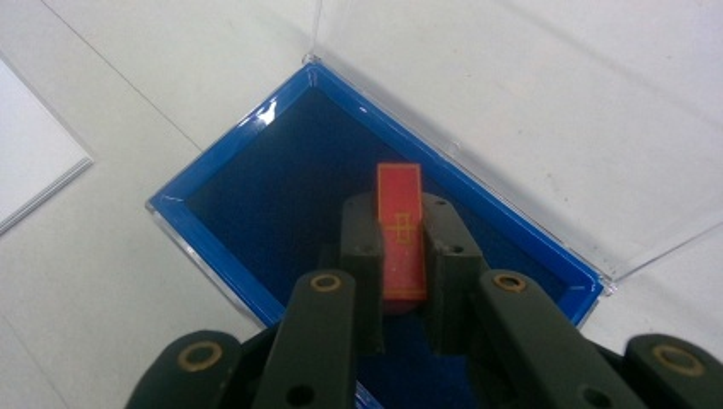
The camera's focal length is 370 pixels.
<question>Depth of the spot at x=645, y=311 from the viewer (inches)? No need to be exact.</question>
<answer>5 inches</answer>
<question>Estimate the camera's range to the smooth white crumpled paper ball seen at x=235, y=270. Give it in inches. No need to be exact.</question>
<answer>This photo doesn't show any smooth white crumpled paper ball.</answer>
